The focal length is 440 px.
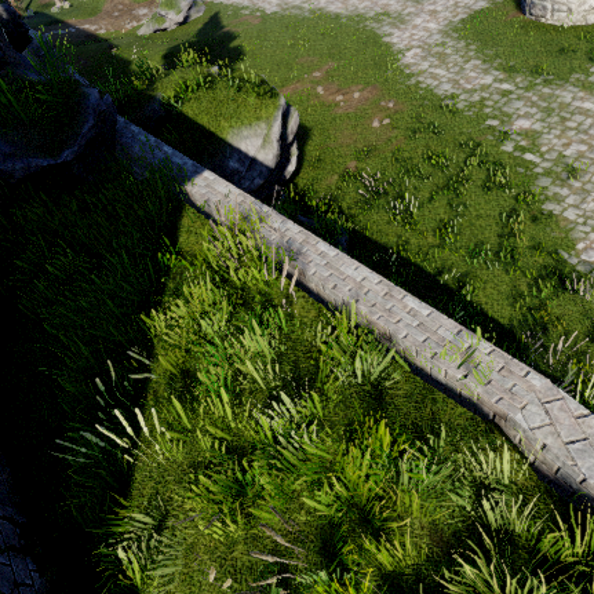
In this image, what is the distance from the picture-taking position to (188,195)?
7853mm

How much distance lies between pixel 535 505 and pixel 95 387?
4771 millimetres

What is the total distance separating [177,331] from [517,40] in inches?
718

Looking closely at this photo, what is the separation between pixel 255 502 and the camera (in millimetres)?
3825

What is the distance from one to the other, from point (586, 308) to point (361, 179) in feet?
24.9

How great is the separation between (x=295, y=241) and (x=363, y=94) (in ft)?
45.8

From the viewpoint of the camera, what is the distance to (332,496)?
360 cm

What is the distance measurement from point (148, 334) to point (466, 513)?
4102 mm

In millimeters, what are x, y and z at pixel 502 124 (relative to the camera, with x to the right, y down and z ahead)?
(6388, -5249, 14583)

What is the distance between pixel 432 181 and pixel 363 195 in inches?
80.5

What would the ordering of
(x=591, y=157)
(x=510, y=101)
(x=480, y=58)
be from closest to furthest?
(x=591, y=157)
(x=510, y=101)
(x=480, y=58)

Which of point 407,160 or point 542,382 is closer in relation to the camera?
point 542,382

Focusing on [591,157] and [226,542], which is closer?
[226,542]

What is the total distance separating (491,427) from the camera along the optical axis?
3.85 meters

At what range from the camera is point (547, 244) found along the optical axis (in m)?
11.1

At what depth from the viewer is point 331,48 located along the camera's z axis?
21142 millimetres

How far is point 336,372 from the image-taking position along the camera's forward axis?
4.27m

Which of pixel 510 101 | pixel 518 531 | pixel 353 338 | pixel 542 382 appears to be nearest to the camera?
pixel 518 531

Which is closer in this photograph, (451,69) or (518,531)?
(518,531)

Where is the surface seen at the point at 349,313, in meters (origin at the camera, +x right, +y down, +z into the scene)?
(0.63, 0.23, 5.40)

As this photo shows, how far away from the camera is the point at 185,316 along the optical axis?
5.62 metres

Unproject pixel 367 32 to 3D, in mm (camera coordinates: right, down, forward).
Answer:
(3104, -11592, 21237)

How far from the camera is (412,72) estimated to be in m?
18.0
